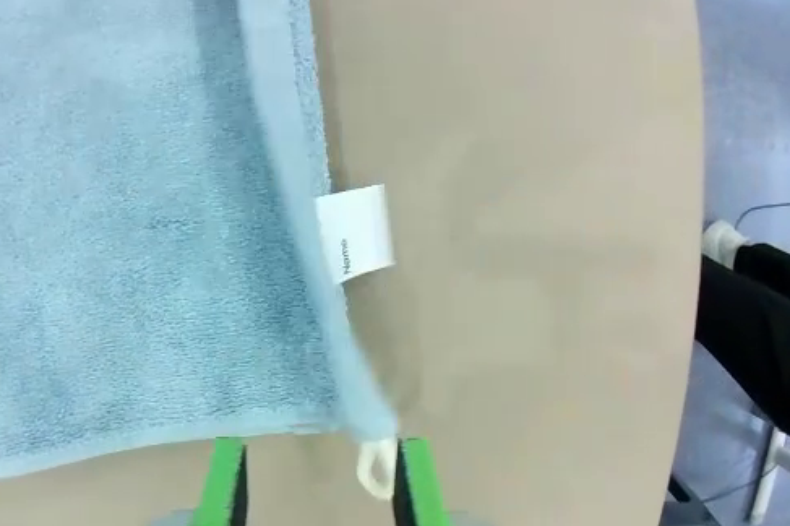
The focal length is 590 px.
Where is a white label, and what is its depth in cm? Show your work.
Pixel: (354, 232)
Edges: (349, 190), (363, 275)
Apparent span = √((363 − 349)² + (275 − 190)²) = 86 px
Real span ≈ 3.2 cm
Depth = focal length × real span / apparent span = 590 × 3.2 / 86 = 22.0 cm
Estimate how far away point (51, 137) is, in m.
0.197
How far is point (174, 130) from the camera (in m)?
0.201
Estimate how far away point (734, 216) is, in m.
1.188
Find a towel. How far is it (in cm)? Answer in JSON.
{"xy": [111, 184], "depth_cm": 20.3}
